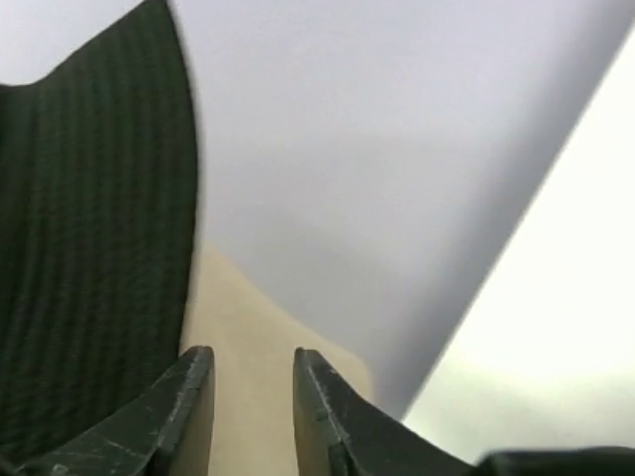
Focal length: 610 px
What's the depth to the spot at <2, 25>? A rough figure will do. 19 in.
Checking: how far is the spot at <136, 461> from my camera right now? A rough figure will do. 3 in.
what depth is the spot at <316, 85> at
A rough figure will do. 22 in.
